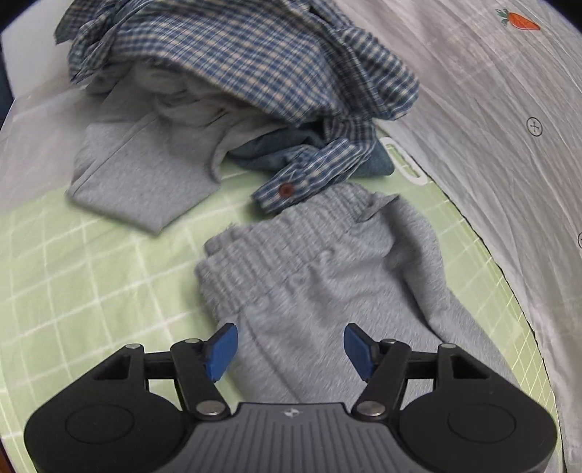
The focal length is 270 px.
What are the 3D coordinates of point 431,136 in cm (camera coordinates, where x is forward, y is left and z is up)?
(36.1, -22.9, 20.9)

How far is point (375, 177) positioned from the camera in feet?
1.05

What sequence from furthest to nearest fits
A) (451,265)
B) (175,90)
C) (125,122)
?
1. (451,265)
2. (125,122)
3. (175,90)

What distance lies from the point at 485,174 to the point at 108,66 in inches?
22.14

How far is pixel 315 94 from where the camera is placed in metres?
0.21

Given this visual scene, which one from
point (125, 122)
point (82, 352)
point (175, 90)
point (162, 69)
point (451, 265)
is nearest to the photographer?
point (82, 352)

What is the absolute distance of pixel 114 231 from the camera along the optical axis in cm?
20.0

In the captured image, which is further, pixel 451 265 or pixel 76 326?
pixel 451 265

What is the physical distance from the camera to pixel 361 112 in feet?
0.79

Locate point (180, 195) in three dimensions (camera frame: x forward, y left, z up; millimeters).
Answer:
(222, 97, 61)

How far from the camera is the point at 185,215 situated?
0.23 metres

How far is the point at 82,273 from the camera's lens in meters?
0.18

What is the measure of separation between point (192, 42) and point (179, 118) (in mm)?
75

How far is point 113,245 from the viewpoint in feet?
0.64

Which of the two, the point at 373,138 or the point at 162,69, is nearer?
the point at 162,69

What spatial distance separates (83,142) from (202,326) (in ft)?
0.72

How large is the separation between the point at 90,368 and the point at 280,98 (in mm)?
258

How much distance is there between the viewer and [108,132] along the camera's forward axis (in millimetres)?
206

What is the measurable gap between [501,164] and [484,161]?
3.1 cm

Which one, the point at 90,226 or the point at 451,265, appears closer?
the point at 90,226

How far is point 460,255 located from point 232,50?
35.5cm

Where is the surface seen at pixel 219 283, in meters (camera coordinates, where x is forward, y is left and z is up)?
(0.185, 0.049, -0.013)

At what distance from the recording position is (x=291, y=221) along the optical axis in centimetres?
21.1
